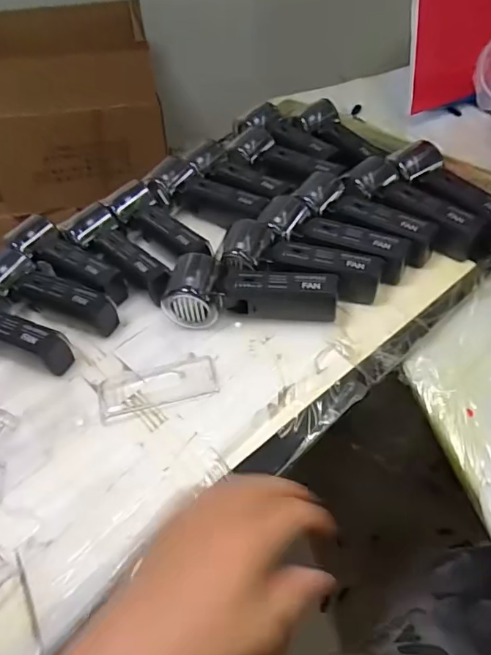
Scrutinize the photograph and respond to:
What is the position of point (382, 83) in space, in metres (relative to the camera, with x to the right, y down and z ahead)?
(0.228, -0.405, 0.796)

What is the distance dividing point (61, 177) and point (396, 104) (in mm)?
1099

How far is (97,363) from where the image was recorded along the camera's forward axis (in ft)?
1.53

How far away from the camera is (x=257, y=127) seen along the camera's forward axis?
2.165 ft

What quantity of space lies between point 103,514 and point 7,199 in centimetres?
137.4

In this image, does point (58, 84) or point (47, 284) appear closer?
point (47, 284)

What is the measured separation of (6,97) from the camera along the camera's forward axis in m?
1.31

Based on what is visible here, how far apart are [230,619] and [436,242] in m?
0.40

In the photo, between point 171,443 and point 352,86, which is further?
point 352,86

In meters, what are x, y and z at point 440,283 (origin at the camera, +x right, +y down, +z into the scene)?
(0.199, -0.045, 0.489)

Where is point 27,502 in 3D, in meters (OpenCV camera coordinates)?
(-0.173, 0.139, 0.381)

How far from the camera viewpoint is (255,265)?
0.48m

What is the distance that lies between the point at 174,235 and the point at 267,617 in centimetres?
38.1

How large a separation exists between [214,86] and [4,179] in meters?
0.98

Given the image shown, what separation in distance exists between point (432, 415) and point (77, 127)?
1378 mm

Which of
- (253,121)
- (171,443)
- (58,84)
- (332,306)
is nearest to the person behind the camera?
(171,443)

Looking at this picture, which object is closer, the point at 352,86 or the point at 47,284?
the point at 47,284

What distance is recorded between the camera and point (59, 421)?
16.91 inches

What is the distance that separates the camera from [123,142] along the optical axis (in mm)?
1459

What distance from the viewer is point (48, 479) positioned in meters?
0.39

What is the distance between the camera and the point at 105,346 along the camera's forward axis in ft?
1.58

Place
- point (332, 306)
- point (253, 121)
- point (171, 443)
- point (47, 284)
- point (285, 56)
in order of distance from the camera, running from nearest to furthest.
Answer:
point (171, 443) → point (332, 306) → point (47, 284) → point (253, 121) → point (285, 56)

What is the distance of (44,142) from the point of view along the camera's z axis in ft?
4.65
